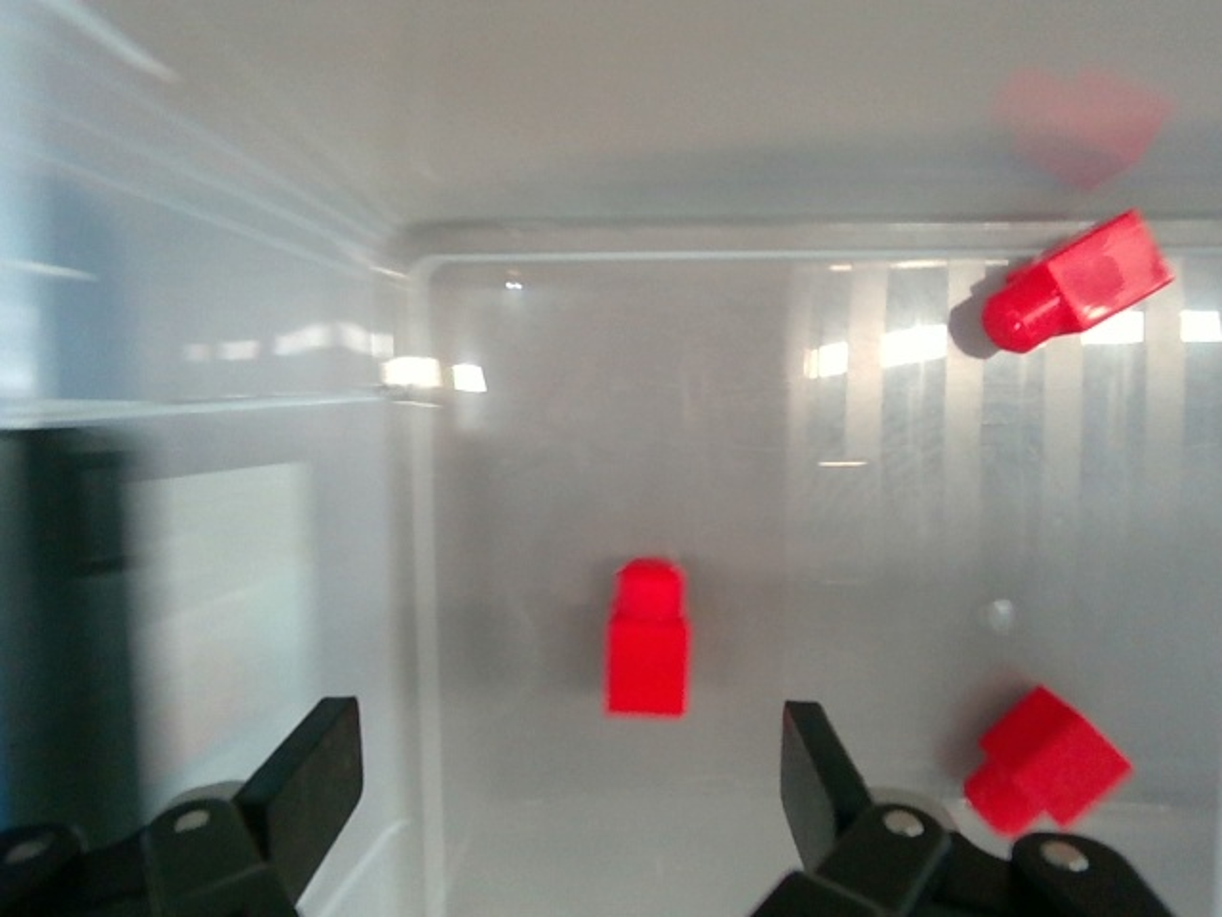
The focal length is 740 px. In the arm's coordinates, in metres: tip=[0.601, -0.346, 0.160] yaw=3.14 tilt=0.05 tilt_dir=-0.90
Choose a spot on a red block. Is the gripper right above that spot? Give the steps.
Red block: pixel (1054, 765)
Spot straight below the gripper: (604, 592)
Error right in the picture ≈ 0.177 m
Error up in the picture ≈ -0.065 m
Picture right, in the arm's axes = (cos(yaw), sin(yaw)) = (cos(3.14), sin(3.14)) = (-1.000, 0.002)
Picture up, in the arm's axes = (-sin(yaw), cos(yaw)) = (-0.002, -1.000)
Move = error right · picture right + error up · picture up = 0.177 · (-1.000, 0.002) + (-0.065) · (-0.002, -1.000) = (-0.177, 0.065) m
Goal = tip + move = (0.601, -0.346) + (-0.177, 0.065) = (0.424, -0.281) m
Distance to move = √((-0.177)² + 0.065²) = 0.189 m
Lined up (within 0.02 m)? 0.189 ≥ 0.02, so no
